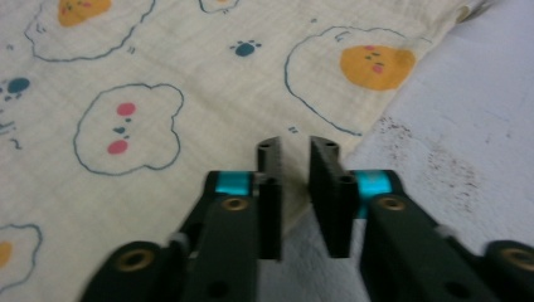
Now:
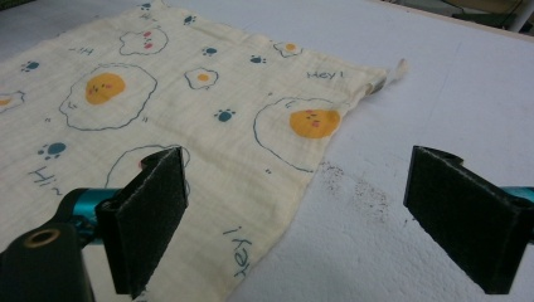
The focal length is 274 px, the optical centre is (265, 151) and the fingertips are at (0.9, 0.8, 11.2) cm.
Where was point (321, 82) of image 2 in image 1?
[387, 4]
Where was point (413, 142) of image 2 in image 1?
[520, 93]
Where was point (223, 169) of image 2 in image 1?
[229, 121]
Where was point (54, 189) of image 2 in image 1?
[13, 140]
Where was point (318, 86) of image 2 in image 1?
[381, 10]
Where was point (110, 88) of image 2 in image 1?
[89, 7]
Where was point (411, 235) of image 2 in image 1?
[512, 234]
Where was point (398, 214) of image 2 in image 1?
[493, 200]
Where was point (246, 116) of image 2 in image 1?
[276, 51]
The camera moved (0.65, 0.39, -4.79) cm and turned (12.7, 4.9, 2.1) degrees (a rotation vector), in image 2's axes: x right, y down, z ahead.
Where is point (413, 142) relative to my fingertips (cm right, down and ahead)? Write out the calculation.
Same point in image 1: (520, 93)
Lens distortion: small
Without the rotation = (520, 93) rotated by (-12.7, -4.9, -2.1) degrees = (473, 148)
Parallax in x = 473 - 413 = 60 px
Pixels from centre = 473 - 265 = 208 px
Depth = (focal length * move right - pixels from centre * move ahead) / parallax = (274 * 0.65 - 208 * (-4.79)) / 60 = (178.1 - (-996.32)) / 60 = 1174.42 / 60 = 19.6 cm
Right of the camera = (x - centre x) * depth / focal length = (413 - 265) * 19.6 / 274 = 10.6 cm
Down from the camera = (y - centre y) * depth / focal length = (142 - 151) * 19.6 / 274 = -0.6 cm
From the fingertips = (right, down, depth) - fingertips = (10.6, -0.6, 19.6) - (0.9, 0.8, 11.2) = (9.7, -1.4, 8.4) cm
Between the fingers? no
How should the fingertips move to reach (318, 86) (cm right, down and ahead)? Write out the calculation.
Same point in image 1: (381, 10)
Lens distortion: small, but the parallax is too slight for a reliable depth
Estimated depth: about 23.4 cm
Right of the camera = (x - centre x) * depth / focal length = (318 - 265) * 23.4 / 274 = 4.5 cm
Down from the camera = (y - centre y) * depth / focal length = (86 - 151) * 23.4 / 274 = -5.6 cm
From the fingertips = (right, down, depth) - fingertips = (4.5, -5.6, 23.4) - (0.9, 0.8, 11.2) = (3.6, -6.4, 12.2) cm
Between the fingers? no
